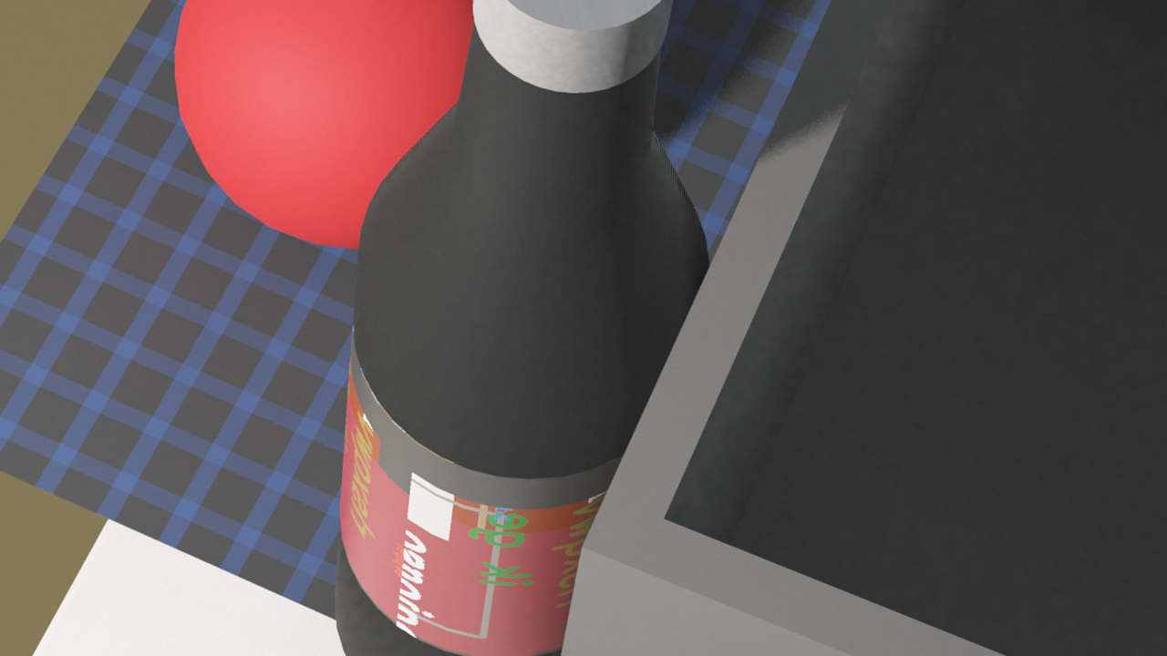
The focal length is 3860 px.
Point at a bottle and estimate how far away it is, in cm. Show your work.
Pixel: (509, 333)
Edge pixels: (352, 317), (675, 339)
Size in pixels = sqrt((675 - 352)^2 + (339 - 317)^2) = 324 px
Real size ≈ 5.7 cm
Distance from the camera = focal length * real size / size in pixels = 3860 * 5.7 / 324 = 67.9 cm
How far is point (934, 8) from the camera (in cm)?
76.2
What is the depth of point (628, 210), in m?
0.619
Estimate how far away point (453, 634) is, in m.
0.719
